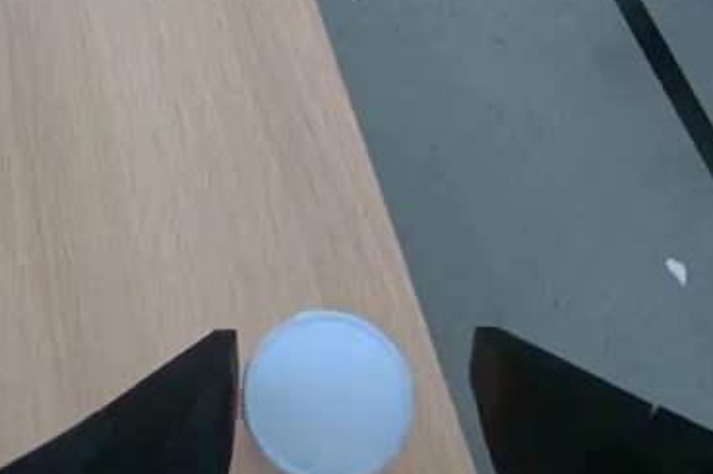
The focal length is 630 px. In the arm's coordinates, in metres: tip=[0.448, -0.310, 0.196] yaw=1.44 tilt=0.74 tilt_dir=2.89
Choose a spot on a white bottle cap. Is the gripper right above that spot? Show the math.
White bottle cap: at (330, 395)
Going straight down, the gripper lands at: (354, 352)
Offset right in the picture ≈ -0.005 m
Offset up in the picture ≈ -0.008 m
Picture right, in the arm's axes = (cos(yaw), sin(yaw)) = (cos(1.44), sin(1.44)) = (0.130, 0.991)
Picture up, in the arm's axes = (-sin(yaw), cos(yaw)) = (-0.991, 0.130)
Move = offset right * picture right + offset up * picture up = -0.005 * (0.130, 0.991) + (-0.008) * (-0.991, 0.130) = (0.007, -0.006) m
Goal = tip + move = (0.448, -0.310) + (0.007, -0.006) = (0.455, -0.316) m
Distance to move = sqrt(0.007^2 + (-0.006)^2) = 0.009 m
Lined up (within 0.02 m)? 0.009 < 0.02, so yes
